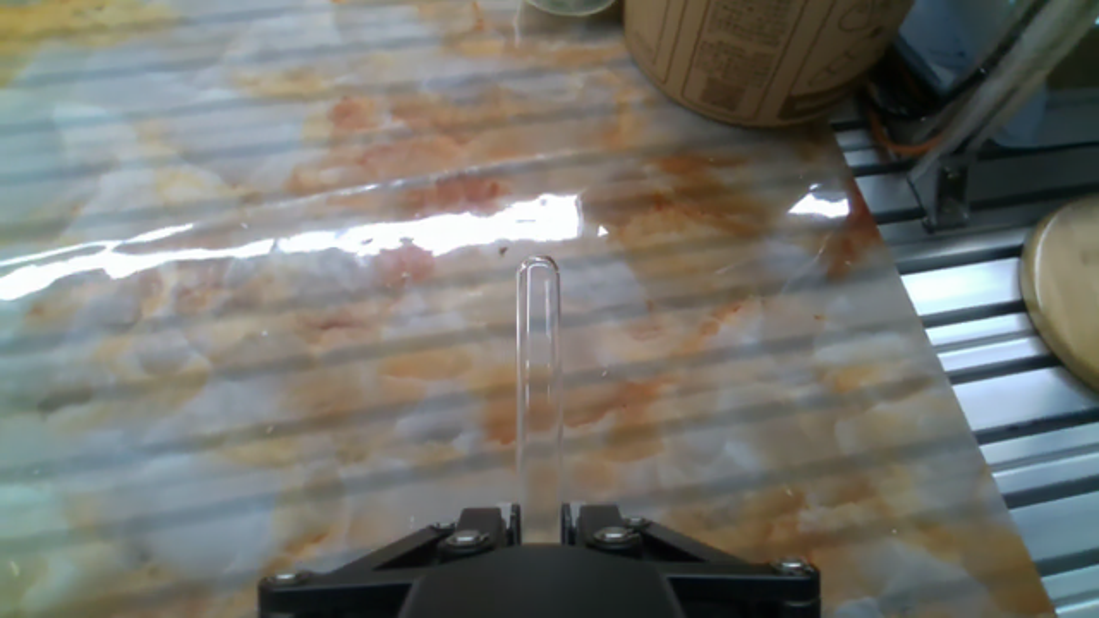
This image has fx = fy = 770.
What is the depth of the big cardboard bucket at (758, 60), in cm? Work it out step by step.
Actual size ≈ 16.3 cm
Edge pixels: (637, 62), (874, 62)
Apparent size = 874 - 637 = 237 px
Distance = focal length · actual size / apparent size = 770 · 16.3 / 237 = 53.0 cm
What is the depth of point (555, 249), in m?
0.519
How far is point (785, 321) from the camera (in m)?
0.508
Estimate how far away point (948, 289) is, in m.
0.527
